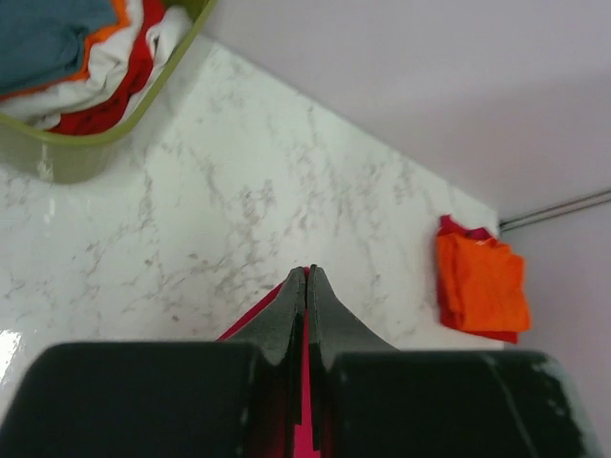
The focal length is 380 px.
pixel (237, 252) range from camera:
58.6 cm
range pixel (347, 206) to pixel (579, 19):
45.5 cm
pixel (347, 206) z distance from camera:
73.9 cm
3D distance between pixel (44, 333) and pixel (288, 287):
44.5 cm
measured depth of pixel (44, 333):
42.9 cm
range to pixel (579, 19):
53.5 cm
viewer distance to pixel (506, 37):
57.6 cm
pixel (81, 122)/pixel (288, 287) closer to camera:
pixel (288, 287)
